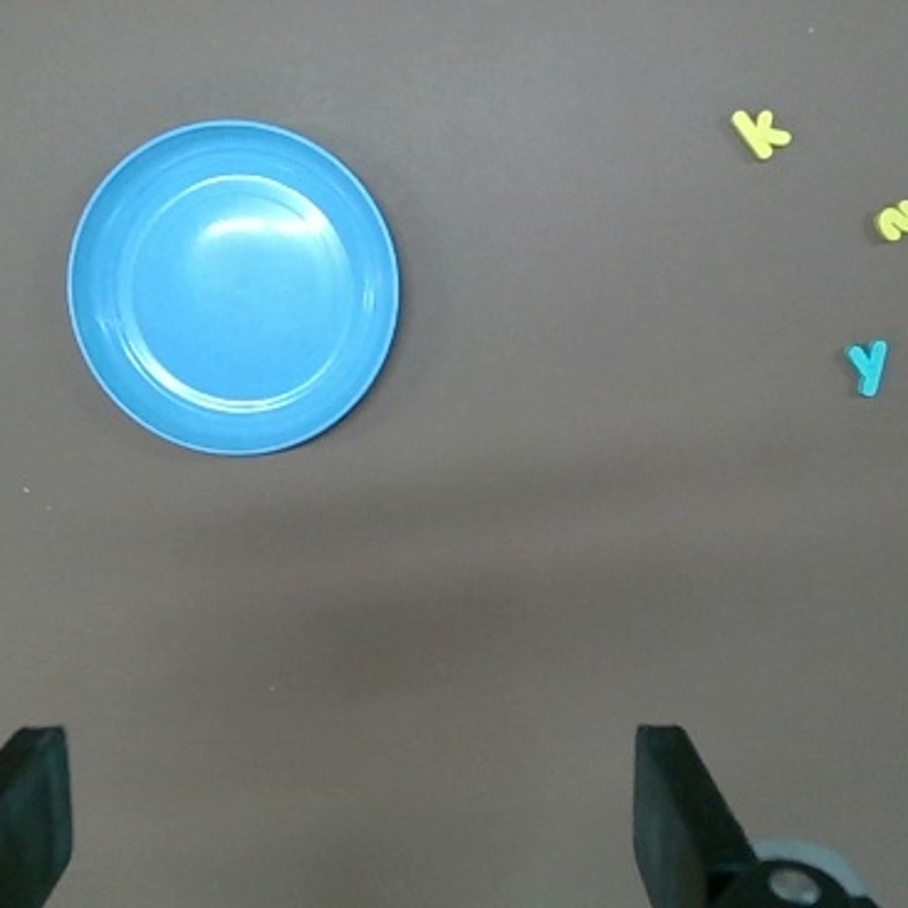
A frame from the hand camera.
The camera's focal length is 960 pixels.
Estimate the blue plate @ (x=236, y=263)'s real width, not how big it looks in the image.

Approximately 7.8 inches.

